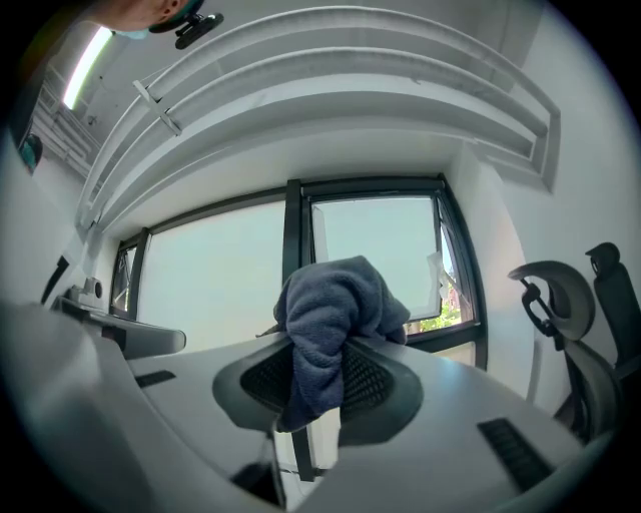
### What's the distance from my viewpoint to the blue-grey cloth at (331,317)? I need it in inches.
3 inches

### Tell me the distance from the viewpoint to the spot at pixel (186,208). I need it in inches.
36 inches

### Is the spot at pixel (341,285) less than 5 inches out from the lens?
Yes

### From the camera's viewpoint, is the spot at pixel (456,314) closer in than the spot at pixel (365,322)?
No

### Depth of the spot at pixel (458,225) from the viewer? I need it in inches.
26 inches

### Distance of the spot at pixel (186,208) relative to the blue-grey cloth at (331,317)? I need it in inches.
55 inches

### Distance, the spot at pixel (365,322) to the spot at pixel (313,161)? I need it in inches.
32 inches

